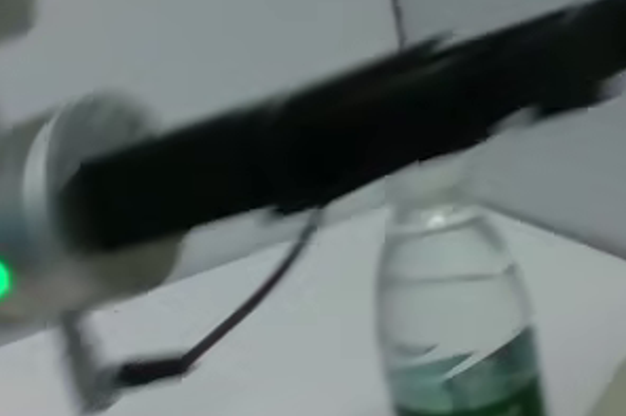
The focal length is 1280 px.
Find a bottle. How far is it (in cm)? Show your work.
Position in the image: (455, 322)
Endpoints: (389, 388), (537, 363)
Size in pixels = √((537 − 389)² + (388 − 363)²) = 150 px
Actual size ≈ 5.6 cm
Depth = focal length × actual size ÷ size in pixels = 1280 × 5.6 ÷ 150 = 47.8 cm
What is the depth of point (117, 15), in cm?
87.9
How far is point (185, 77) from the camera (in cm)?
90.4
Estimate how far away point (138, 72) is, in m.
0.890
